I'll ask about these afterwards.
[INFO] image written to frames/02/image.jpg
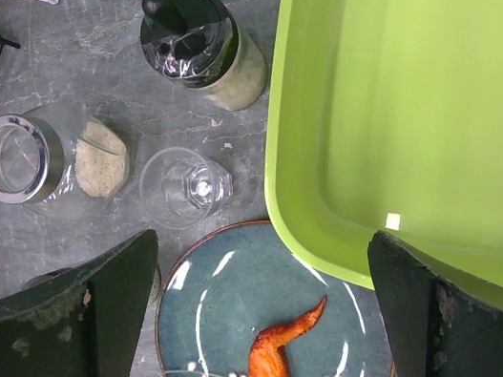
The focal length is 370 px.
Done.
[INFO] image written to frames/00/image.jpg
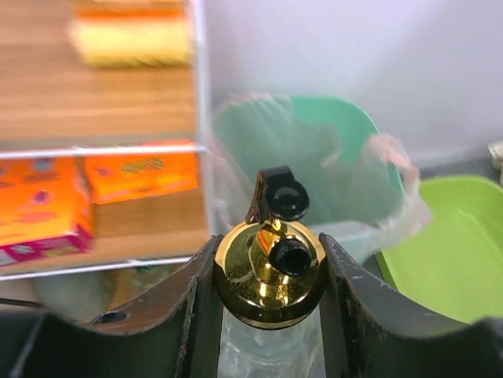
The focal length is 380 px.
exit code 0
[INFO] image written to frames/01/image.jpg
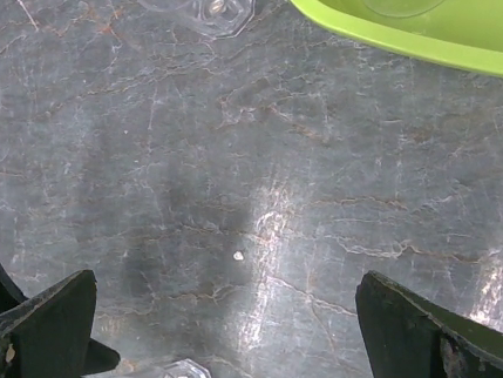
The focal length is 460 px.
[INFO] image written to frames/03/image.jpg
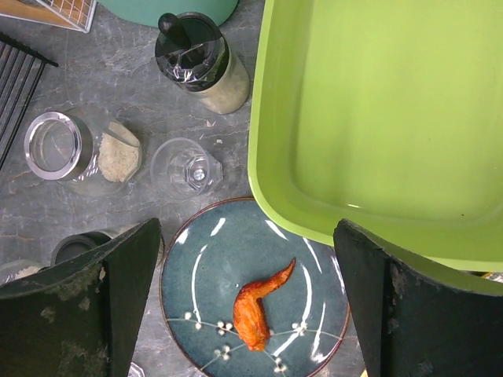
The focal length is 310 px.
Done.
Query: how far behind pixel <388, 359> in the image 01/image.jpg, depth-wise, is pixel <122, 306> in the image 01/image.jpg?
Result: The distance from the camera to pixel <122, 306> in the image 01/image.jpg exceeds that to pixel <388, 359> in the image 01/image.jpg by 0.237m.
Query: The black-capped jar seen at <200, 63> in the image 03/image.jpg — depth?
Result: The black-capped jar seen at <200, 63> in the image 03/image.jpg sits 0.257m from the camera.
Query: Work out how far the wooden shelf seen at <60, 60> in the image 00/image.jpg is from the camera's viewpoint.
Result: As far as I can tell, the wooden shelf seen at <60, 60> in the image 00/image.jpg is 0.269m from the camera.
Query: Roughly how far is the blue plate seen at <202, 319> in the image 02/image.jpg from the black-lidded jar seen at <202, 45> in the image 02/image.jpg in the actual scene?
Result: The blue plate seen at <202, 319> in the image 02/image.jpg and the black-lidded jar seen at <202, 45> in the image 02/image.jpg are 0.241m apart.
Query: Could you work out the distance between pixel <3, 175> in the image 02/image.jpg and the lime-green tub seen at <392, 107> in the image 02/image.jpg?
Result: The distance from pixel <3, 175> in the image 02/image.jpg to the lime-green tub seen at <392, 107> in the image 02/image.jpg is 0.316m.
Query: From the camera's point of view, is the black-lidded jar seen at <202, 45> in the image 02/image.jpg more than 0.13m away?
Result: Yes.
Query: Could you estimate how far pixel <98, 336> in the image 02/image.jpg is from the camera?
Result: The depth at pixel <98, 336> in the image 02/image.jpg is 0.099m.
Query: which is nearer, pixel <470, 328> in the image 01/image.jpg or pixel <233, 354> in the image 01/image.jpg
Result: Comparing how far pixel <470, 328> in the image 01/image.jpg and pixel <233, 354> in the image 01/image.jpg are from the camera, the nearer is pixel <470, 328> in the image 01/image.jpg.
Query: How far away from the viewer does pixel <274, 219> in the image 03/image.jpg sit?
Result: The photo places pixel <274, 219> in the image 03/image.jpg at a depth of 0.274m.
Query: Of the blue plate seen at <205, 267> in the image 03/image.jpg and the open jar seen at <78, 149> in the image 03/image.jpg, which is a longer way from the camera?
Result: Comparing the blue plate seen at <205, 267> in the image 03/image.jpg with the open jar seen at <78, 149> in the image 03/image.jpg, the object at greater depth is the blue plate.
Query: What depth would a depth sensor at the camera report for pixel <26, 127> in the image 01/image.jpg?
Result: The range from the camera to pixel <26, 127> in the image 01/image.jpg is 0.409m.
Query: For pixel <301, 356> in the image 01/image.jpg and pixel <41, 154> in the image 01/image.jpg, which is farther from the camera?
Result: As for pixel <301, 356> in the image 01/image.jpg and pixel <41, 154> in the image 01/image.jpg, the farther away is pixel <41, 154> in the image 01/image.jpg.
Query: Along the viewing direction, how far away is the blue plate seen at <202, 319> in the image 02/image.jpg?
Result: Relative to the camera, the blue plate seen at <202, 319> in the image 02/image.jpg sits at a depth of 0.350m.
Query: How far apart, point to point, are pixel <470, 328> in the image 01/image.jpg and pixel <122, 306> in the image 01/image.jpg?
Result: Pixel <470, 328> in the image 01/image.jpg and pixel <122, 306> in the image 01/image.jpg are 0.307m apart.
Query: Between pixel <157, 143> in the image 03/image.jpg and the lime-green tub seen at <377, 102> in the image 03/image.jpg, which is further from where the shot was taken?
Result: Of the lime-green tub seen at <377, 102> in the image 03/image.jpg and pixel <157, 143> in the image 03/image.jpg, the more distant from the viewpoint is pixel <157, 143> in the image 03/image.jpg.
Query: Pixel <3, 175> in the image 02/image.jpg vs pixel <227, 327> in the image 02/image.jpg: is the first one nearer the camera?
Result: Yes.
